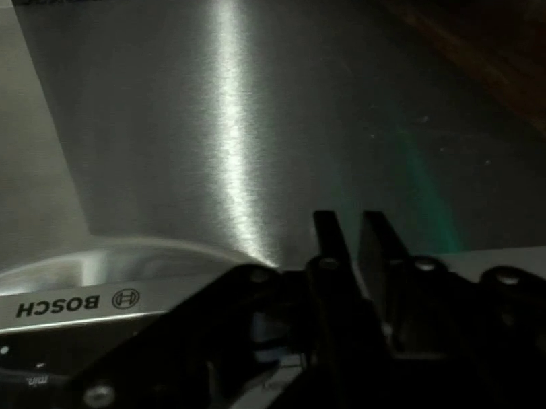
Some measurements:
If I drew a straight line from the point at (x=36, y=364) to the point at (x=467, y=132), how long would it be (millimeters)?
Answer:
Estimated: 310 millimeters.
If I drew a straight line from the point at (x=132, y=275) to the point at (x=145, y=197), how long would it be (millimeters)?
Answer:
Estimated: 72 millimeters.
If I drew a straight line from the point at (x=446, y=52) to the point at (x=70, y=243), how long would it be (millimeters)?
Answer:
Estimated: 439 millimeters.
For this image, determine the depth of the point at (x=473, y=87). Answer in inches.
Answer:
Around 16.8 inches.
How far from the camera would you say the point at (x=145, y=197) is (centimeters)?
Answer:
Roughly 30.5 centimeters.
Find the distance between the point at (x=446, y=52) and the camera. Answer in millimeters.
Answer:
Close to 533 millimeters.
